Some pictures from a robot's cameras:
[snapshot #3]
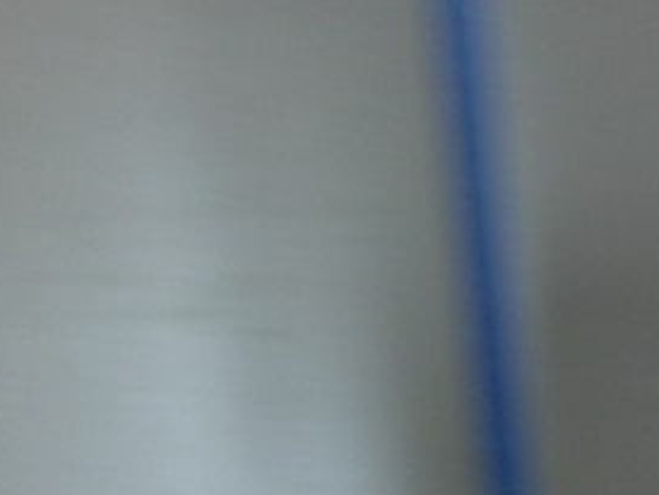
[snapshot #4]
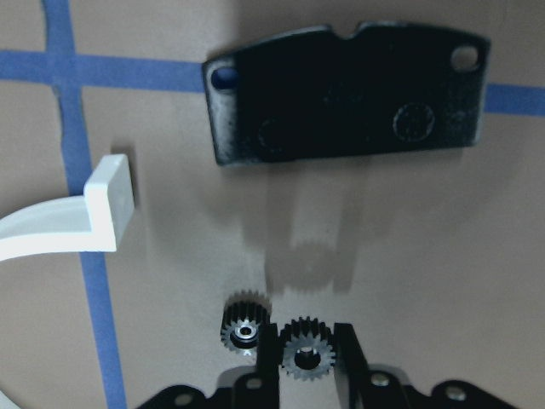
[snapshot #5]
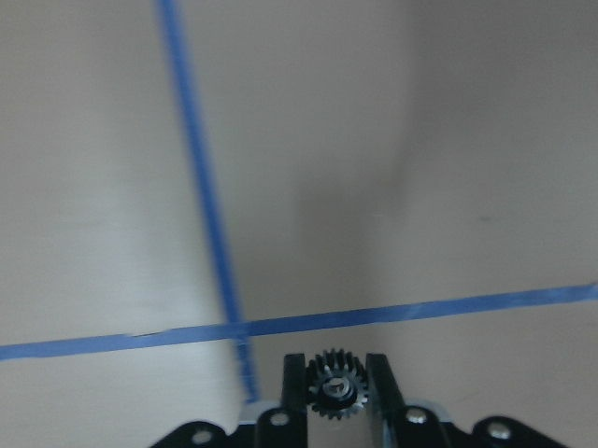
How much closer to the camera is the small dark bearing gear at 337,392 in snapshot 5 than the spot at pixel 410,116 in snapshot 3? 4 inches
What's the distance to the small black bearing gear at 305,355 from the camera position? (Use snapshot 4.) 6 inches
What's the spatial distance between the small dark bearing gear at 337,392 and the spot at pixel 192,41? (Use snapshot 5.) 7 inches
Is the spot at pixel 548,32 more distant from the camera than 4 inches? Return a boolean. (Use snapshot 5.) True
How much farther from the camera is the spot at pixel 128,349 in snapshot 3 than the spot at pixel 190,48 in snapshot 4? 6 inches
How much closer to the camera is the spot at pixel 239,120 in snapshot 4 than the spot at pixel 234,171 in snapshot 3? 5 inches
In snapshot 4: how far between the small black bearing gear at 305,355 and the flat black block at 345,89 4 inches
